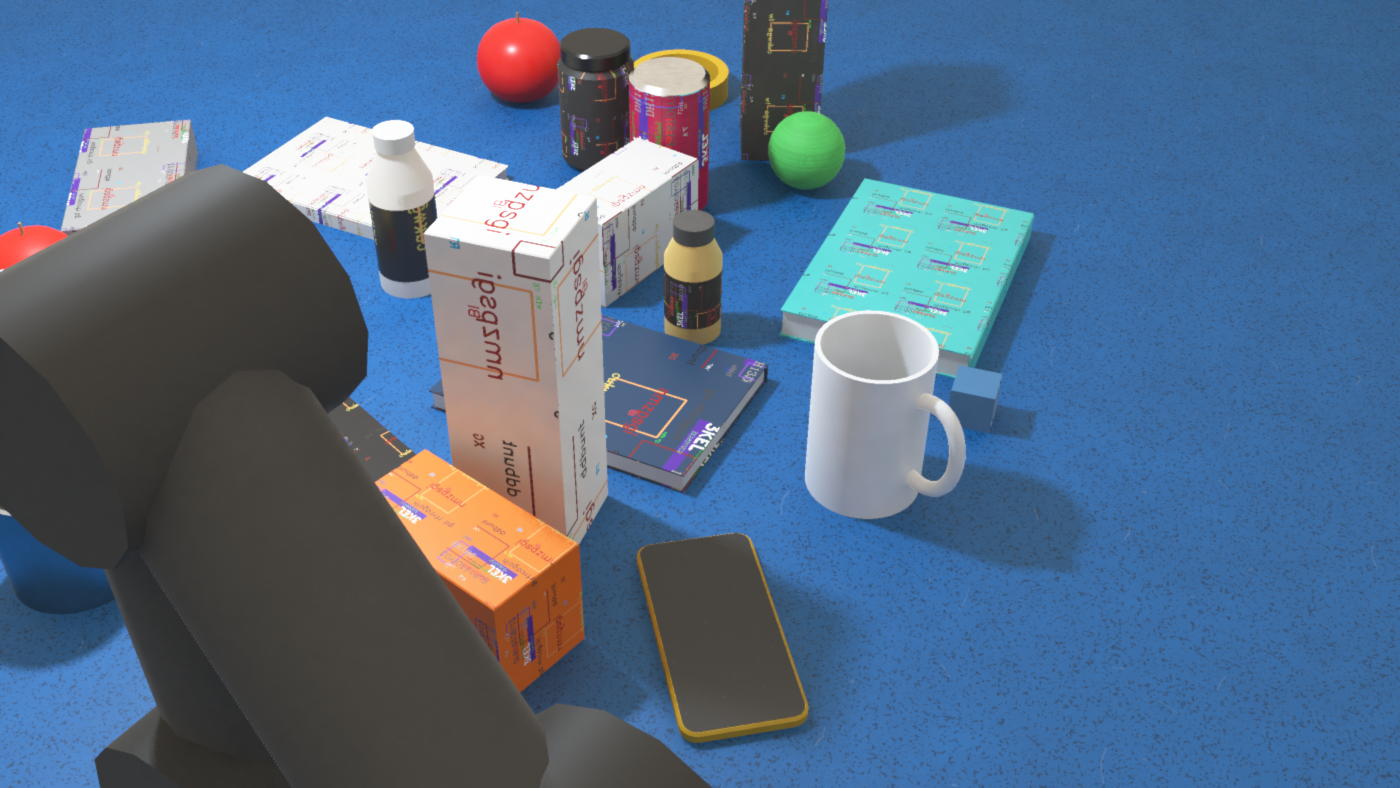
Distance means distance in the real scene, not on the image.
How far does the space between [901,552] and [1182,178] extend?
0.566 m

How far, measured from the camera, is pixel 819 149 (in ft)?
3.971

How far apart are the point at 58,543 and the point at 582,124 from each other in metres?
0.804

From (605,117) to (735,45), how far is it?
304 millimetres

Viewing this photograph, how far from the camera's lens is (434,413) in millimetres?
1006

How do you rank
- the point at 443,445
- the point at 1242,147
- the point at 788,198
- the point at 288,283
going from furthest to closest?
the point at 1242,147
the point at 788,198
the point at 443,445
the point at 288,283

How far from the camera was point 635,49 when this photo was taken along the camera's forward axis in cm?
147.6

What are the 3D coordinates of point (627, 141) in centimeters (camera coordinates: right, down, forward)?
(-6.4, -22.3, 126.3)

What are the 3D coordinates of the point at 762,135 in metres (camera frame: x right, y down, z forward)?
(0.056, -0.231, 1.279)

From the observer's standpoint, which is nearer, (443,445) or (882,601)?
(882,601)

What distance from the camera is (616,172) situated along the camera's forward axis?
1124mm

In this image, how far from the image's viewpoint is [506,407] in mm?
827

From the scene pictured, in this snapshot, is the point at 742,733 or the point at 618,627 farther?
the point at 618,627

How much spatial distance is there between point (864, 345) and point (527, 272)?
0.263 metres

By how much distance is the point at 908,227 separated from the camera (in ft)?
3.818

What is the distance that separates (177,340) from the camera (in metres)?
0.463

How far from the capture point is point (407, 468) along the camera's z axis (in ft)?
2.760
